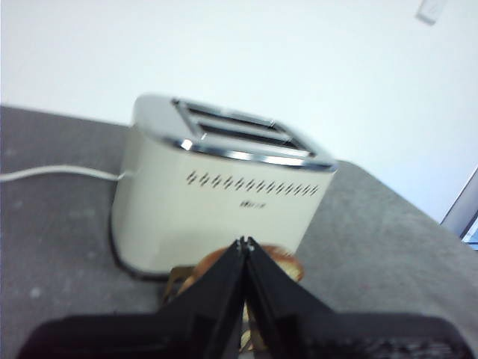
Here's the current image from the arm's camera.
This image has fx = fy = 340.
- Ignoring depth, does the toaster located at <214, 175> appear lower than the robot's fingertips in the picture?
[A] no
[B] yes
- A
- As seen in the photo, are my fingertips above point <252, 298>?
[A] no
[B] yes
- B
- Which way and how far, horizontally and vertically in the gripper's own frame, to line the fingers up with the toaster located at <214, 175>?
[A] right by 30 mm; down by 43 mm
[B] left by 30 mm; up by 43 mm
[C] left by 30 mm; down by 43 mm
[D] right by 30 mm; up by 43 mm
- C
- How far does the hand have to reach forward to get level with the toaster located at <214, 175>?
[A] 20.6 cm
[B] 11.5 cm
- A
